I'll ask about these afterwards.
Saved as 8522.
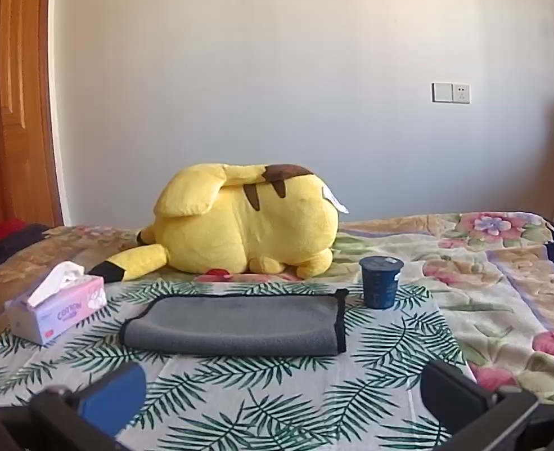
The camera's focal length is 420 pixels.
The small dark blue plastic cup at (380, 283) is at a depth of 57 cm.
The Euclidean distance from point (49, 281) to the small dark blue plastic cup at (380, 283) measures 48 cm.
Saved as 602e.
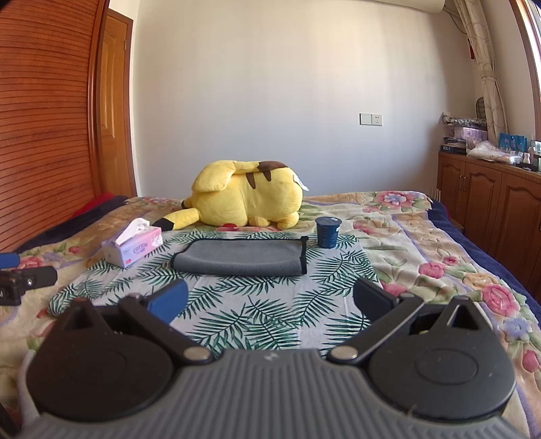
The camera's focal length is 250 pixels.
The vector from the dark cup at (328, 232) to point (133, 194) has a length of 182 cm.
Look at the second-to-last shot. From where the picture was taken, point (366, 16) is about 156 cm away.
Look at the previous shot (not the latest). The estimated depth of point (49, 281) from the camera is 53 cm.
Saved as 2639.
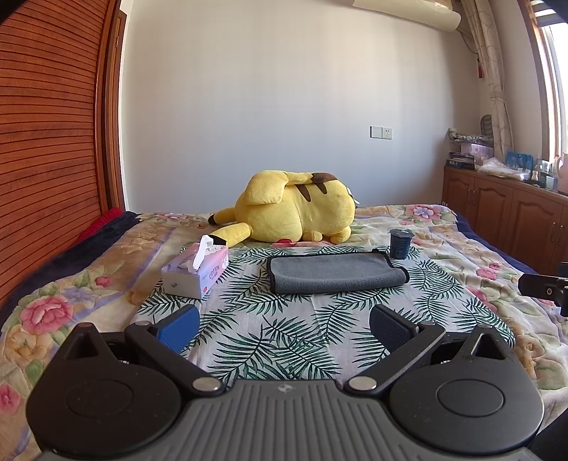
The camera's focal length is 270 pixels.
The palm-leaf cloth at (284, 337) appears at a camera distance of 37 cm.
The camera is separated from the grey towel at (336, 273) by 54 cm.
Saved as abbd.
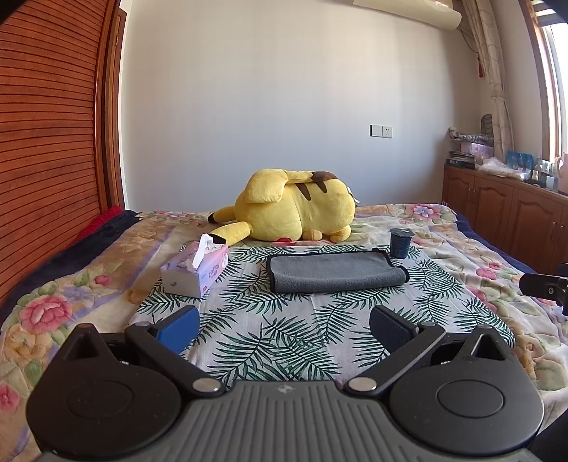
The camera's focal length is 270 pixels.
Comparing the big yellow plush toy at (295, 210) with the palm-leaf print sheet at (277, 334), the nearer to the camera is the palm-leaf print sheet.
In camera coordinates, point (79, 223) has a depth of 64 cm.
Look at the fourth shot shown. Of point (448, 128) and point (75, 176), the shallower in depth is point (75, 176).
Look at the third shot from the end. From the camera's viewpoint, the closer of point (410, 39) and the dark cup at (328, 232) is the dark cup at (328, 232).
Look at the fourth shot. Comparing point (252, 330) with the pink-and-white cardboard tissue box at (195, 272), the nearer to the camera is point (252, 330).
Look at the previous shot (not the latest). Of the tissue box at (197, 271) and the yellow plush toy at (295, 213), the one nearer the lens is the tissue box.
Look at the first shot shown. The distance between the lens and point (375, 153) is 169 cm.
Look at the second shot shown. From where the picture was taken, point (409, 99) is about 144 cm away.
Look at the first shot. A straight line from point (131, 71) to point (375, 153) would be 116 cm long.
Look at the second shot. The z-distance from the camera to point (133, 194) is 185 cm.
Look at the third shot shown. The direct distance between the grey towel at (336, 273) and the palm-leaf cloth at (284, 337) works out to 22 cm.
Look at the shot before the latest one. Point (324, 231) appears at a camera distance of 81 cm.
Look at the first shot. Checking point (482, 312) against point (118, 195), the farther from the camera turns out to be point (118, 195).
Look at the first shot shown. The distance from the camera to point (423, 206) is 171 cm.
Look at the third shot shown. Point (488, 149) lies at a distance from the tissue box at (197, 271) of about 198 cm.
